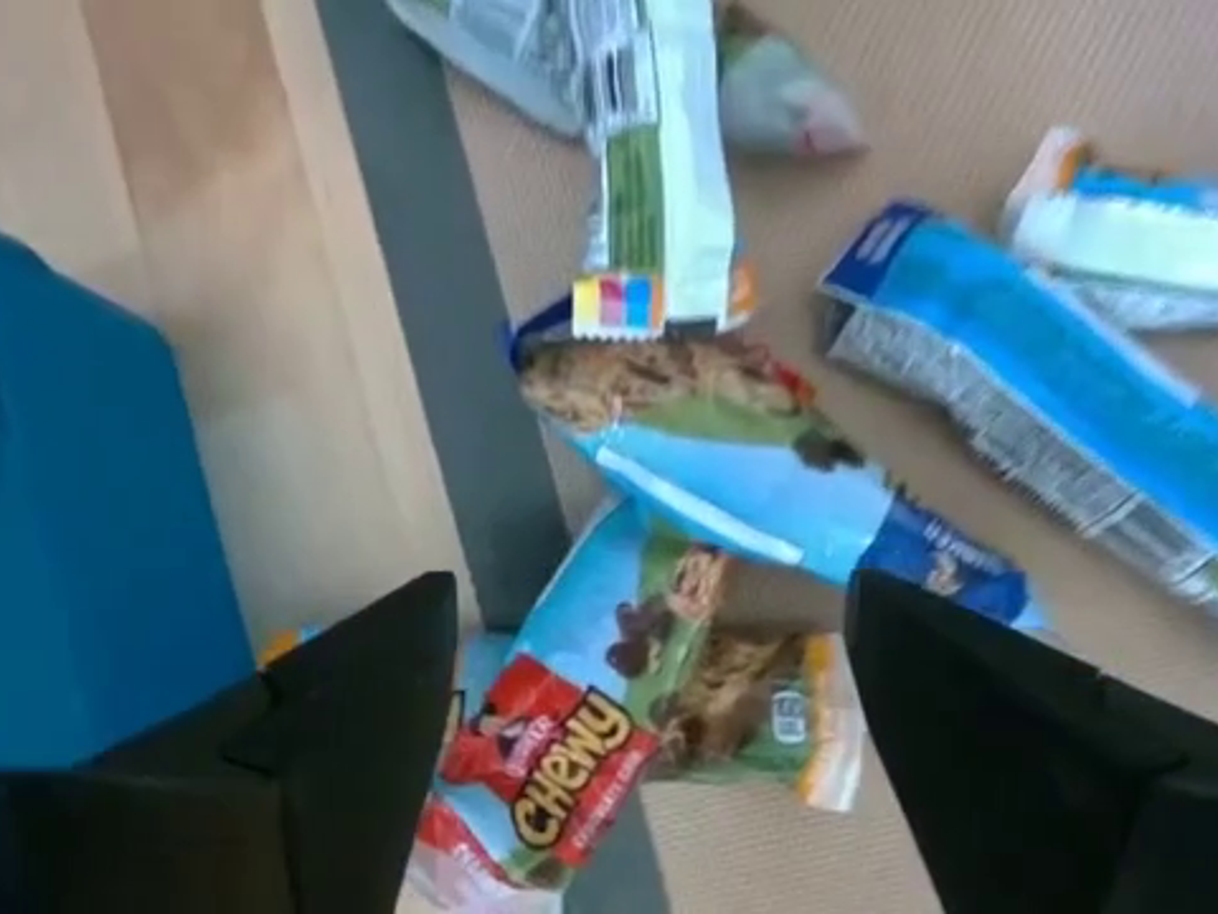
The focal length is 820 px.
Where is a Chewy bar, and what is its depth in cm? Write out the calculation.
Position in the image: (1079, 417)
Edge pixels: (1067, 520), (1171, 377)
Size in pixels = √((1171 - 1067)² + (520 - 377)²) = 177 px
Physical size ≈ 3.5 cm
Distance from the camera = focal length · physical size / size in pixels = 820 · 3.5 / 177 = 16.2 cm
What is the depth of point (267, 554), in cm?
21.2
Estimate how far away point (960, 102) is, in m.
0.19
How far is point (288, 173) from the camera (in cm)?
21.4
